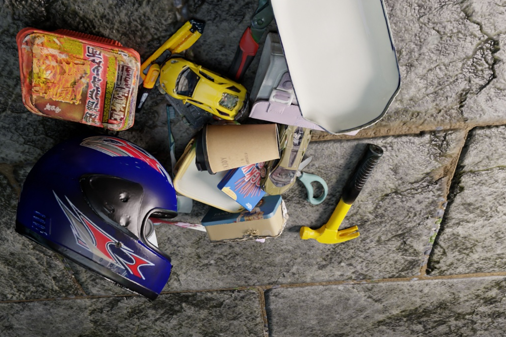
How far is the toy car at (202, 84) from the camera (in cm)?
75.2
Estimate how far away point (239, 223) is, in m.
0.93
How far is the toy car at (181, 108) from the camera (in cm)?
79.8
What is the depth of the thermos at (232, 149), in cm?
79.3
